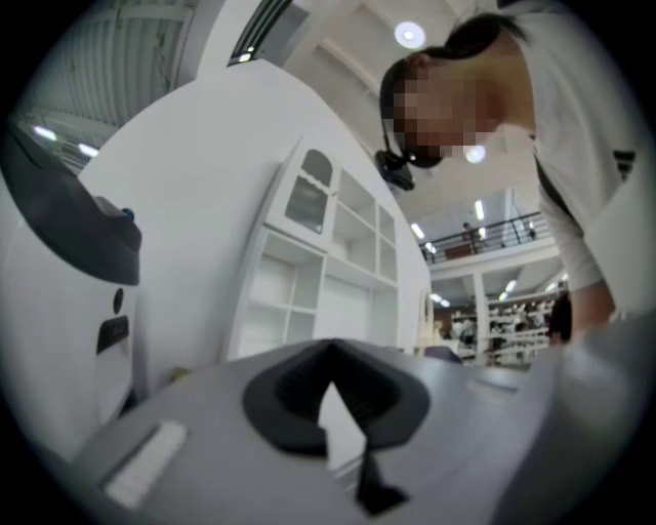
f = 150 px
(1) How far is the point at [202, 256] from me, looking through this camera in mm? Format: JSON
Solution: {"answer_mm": 534}
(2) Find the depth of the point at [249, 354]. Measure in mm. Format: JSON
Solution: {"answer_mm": 573}
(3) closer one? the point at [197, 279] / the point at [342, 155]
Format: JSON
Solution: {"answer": "point at [197, 279]"}
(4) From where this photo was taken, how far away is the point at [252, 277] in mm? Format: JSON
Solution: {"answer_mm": 443}
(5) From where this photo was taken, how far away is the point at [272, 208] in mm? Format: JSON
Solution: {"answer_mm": 512}
